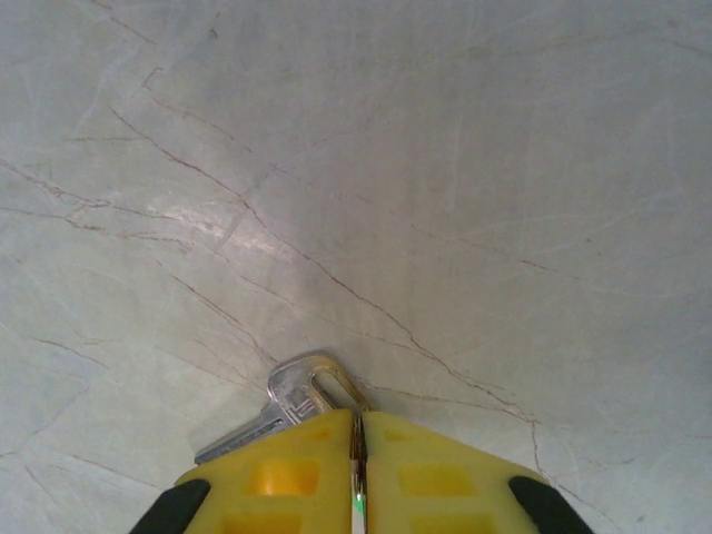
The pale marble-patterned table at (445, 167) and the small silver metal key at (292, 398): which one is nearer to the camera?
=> the pale marble-patterned table
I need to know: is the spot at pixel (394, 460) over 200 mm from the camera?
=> no
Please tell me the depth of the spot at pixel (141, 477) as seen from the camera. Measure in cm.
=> 12 cm
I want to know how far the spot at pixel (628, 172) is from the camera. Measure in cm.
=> 7 cm
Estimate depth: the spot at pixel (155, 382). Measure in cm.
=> 10 cm
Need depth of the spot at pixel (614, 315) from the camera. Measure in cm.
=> 8 cm
